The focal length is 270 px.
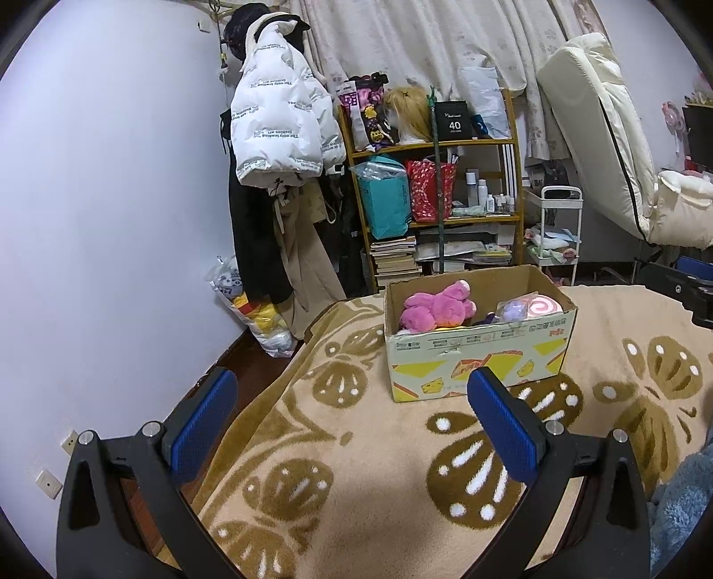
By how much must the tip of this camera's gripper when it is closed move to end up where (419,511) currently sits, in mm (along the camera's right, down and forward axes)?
(66, 184, 71)

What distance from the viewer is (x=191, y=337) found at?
37.85 inches

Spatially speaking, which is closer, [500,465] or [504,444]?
[504,444]

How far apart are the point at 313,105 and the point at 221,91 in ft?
2.263

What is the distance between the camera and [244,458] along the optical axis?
300mm

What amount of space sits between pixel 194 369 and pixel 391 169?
1.117 meters

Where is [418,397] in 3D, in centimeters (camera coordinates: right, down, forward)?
(8.4, 13.6, 32.6)

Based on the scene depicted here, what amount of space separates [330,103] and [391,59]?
46.6 centimetres

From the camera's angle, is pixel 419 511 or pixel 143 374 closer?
pixel 419 511

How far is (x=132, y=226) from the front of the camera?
2.331ft

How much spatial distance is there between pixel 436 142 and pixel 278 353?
110.4 cm

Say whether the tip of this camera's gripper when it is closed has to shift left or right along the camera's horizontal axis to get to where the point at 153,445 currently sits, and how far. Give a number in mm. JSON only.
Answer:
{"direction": "left", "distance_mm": 56}

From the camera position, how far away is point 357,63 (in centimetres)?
94.7

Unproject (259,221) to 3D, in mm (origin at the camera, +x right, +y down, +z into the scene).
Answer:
(-339, -252, 944)

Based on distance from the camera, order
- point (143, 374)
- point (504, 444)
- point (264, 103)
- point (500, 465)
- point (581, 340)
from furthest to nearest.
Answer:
point (143, 374)
point (264, 103)
point (581, 340)
point (500, 465)
point (504, 444)

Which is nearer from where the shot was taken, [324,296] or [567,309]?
[567,309]

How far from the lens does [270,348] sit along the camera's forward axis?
3.878ft

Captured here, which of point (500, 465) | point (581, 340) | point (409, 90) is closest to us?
point (500, 465)

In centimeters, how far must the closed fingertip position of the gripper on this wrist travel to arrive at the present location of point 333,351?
37.0

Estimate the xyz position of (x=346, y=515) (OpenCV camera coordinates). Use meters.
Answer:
(-0.007, 0.232, 0.212)

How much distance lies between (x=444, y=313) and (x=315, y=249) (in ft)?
2.614

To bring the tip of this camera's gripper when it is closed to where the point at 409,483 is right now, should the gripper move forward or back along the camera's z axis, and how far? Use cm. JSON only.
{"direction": "forward", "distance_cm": 10.3}

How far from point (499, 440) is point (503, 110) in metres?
1.178

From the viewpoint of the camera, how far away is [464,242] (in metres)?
1.122

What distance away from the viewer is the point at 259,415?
0.410 m

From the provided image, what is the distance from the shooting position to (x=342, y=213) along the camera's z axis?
3.991ft

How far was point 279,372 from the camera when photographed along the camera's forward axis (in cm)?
112.6
